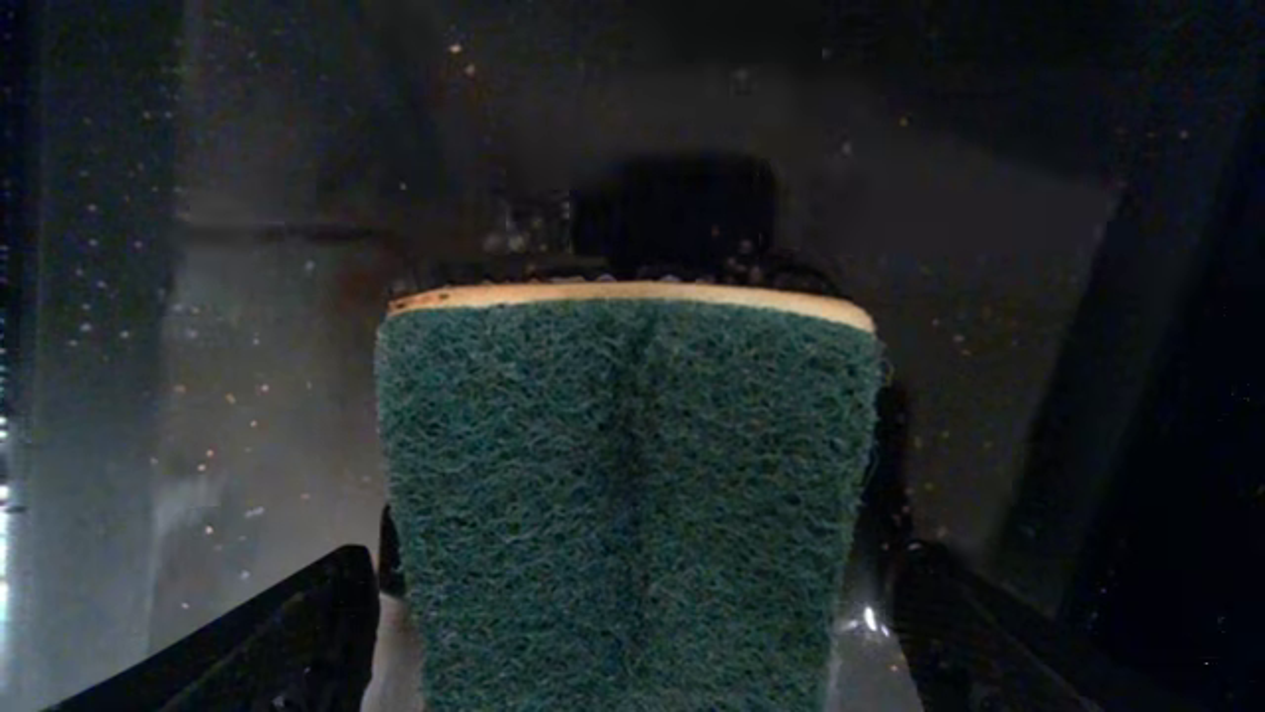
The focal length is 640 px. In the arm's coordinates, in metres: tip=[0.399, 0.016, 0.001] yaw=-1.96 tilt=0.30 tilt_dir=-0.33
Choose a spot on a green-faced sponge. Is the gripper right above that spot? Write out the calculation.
Green-faced sponge: pixel (629, 497)
Where the gripper would land: (630, 584)
Offset right in the picture ≈ 0.001 m
Offset up in the picture ≈ 0.019 m
Picture right, in the arm's axes = (cos(yaw), sin(yaw)) = (cos(-1.96), sin(-1.96)) = (-0.379, -0.925)
Picture up, in the arm's axes = (-sin(yaw), cos(yaw)) = (0.925, -0.379)
Move = offset right × picture right + offset up × picture up = 0.001 × (-0.379, -0.925) + 0.019 × (0.925, -0.379) = (0.017, -0.008) m
Goal = tip + move = (0.399, 0.016) + (0.017, -0.008) = (0.416, 0.008) m
Length of the move = √(0.017² + (-0.008)²) = 0.019 m
Lined up (within 0.02 m)? 0.019 < 0.02, so yes
